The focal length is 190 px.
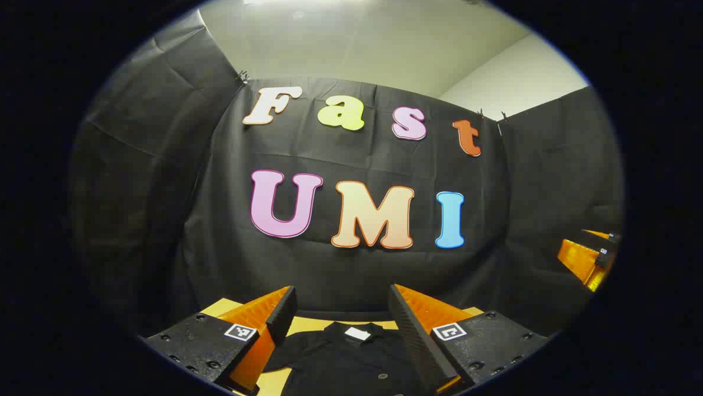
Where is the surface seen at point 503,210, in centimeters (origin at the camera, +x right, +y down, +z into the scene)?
(79.7, 7.1, 73.5)

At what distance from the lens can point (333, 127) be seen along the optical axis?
77.5 centimetres

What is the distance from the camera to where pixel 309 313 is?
60.8 centimetres

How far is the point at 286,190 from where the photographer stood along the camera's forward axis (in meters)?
0.689

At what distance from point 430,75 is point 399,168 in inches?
82.39

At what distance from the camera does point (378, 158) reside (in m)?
0.756

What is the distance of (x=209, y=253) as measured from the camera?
617 millimetres

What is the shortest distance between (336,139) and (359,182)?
0.243 metres

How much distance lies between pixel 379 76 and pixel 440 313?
8.507 feet

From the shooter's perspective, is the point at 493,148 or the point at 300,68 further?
the point at 300,68

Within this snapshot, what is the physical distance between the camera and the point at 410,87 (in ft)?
6.608

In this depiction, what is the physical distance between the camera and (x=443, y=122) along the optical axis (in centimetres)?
83.3

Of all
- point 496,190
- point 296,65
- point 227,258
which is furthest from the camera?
point 296,65

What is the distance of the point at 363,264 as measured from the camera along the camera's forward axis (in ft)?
2.183

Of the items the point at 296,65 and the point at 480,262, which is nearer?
the point at 480,262

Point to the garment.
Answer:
[345, 364]

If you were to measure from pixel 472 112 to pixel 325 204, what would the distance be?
1082 mm

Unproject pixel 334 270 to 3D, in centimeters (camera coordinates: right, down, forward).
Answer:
(-6.3, 31.0, 65.4)
